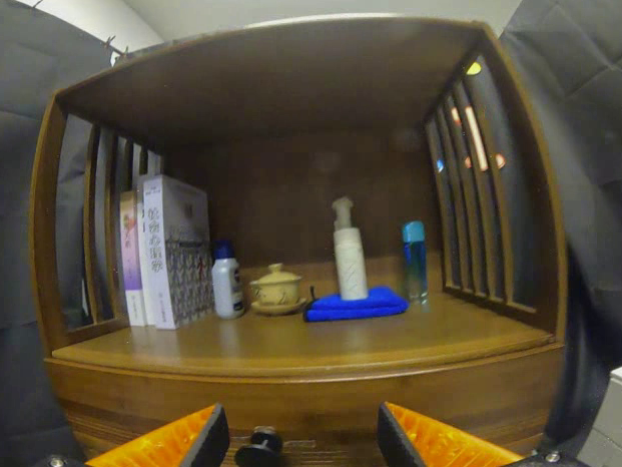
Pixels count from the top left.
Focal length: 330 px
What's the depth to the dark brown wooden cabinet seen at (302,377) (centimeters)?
Roughly 24.3 cm
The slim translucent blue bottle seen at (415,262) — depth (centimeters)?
Roughly 49.8 cm
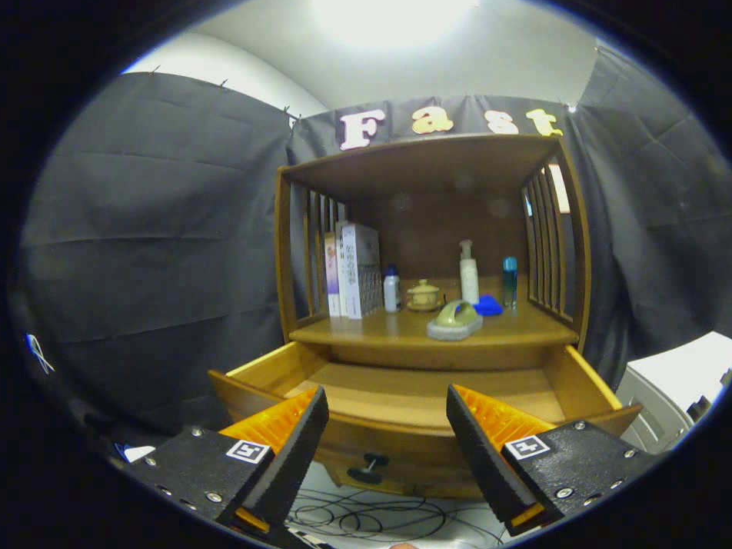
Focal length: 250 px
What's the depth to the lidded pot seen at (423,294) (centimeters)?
Roughly 60.2 cm
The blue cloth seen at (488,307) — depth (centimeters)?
Roughly 50.9 cm
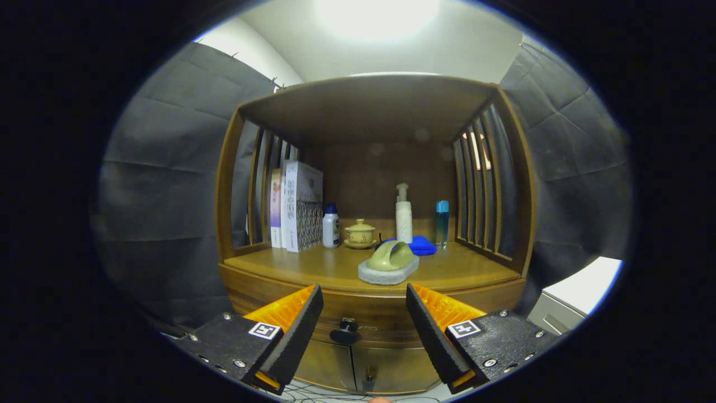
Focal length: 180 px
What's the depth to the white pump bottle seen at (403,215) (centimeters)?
Roughly 48.4 cm
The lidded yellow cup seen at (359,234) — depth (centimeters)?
Roughly 45.9 cm
